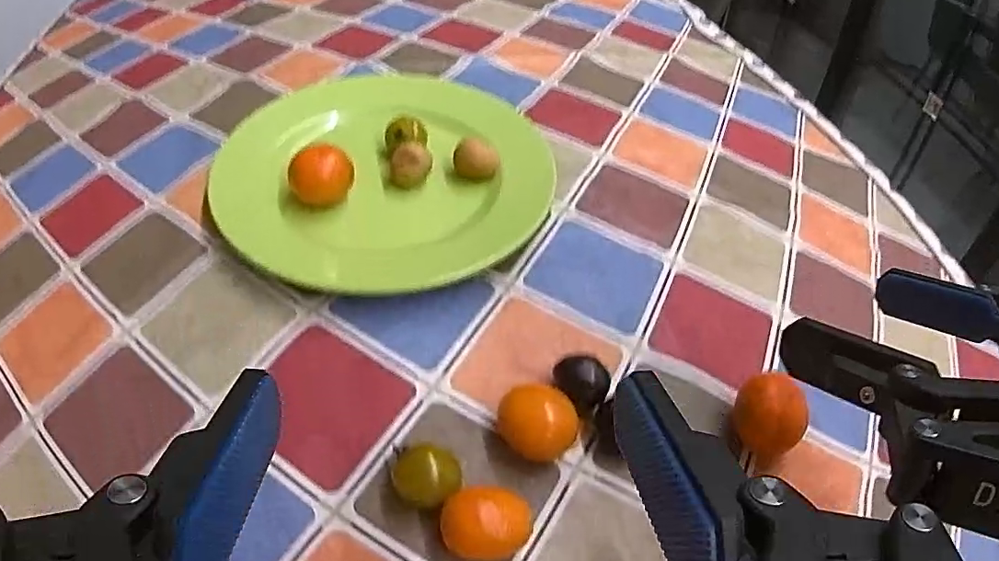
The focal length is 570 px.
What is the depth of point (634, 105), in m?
0.462
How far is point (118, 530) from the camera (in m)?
0.065
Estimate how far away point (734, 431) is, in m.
0.241
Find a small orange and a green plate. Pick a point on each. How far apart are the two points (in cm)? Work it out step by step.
Small orange: pixel (323, 173), depth ~ 32.3 cm
Green plate: pixel (389, 239), depth ~ 32.4 cm
Gap in the image plane ~ 5.5 cm
Depth gap = 32.4 - 32.3 = 0.1 cm
Total distance = sqrt(gap in the image plane**2 + depth gap**2) = sqrt(5.5**2 + 0.1**2) = 5.5 cm
